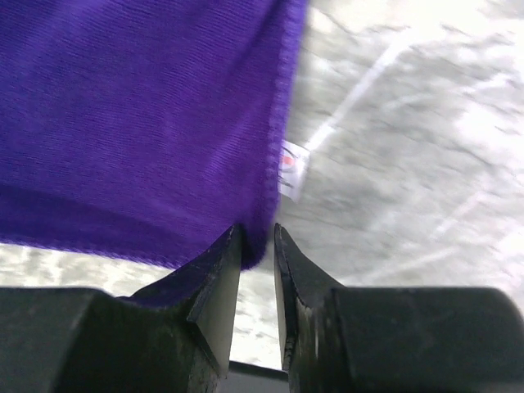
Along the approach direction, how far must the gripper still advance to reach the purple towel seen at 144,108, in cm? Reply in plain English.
To be level with the purple towel seen at 144,108, the gripper must still advance 2.8 cm.
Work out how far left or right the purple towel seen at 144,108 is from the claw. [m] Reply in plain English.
The lateral move that lines the hand up with the purple towel seen at 144,108 is 0.045 m left.
